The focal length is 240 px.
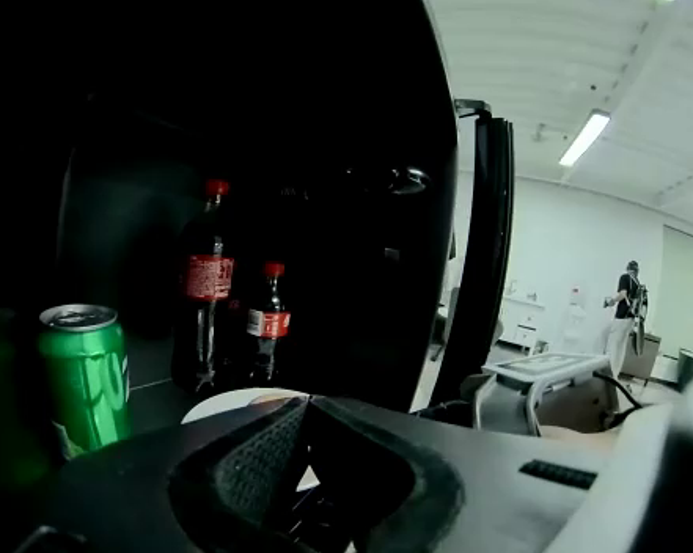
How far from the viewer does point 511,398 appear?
0.123 m

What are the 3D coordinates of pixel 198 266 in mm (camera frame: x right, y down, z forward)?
(-142, -11, 204)

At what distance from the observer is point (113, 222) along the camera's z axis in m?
0.199

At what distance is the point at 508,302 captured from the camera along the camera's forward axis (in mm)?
3277

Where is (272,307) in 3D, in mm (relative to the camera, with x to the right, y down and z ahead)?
(-91, 38, 283)

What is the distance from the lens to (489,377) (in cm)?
14.1

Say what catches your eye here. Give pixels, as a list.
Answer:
- green can (85, 379)

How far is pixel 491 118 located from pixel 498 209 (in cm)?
11.3

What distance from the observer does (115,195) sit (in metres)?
0.196

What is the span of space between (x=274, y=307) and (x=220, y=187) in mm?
154

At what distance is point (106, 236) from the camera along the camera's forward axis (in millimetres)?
192

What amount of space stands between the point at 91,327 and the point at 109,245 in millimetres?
173

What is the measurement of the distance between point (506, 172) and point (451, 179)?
2.52 inches

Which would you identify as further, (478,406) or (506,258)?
(506,258)

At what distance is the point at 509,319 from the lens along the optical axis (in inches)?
127.70

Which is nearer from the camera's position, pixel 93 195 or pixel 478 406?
pixel 478 406

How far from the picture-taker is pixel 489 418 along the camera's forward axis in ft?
0.373
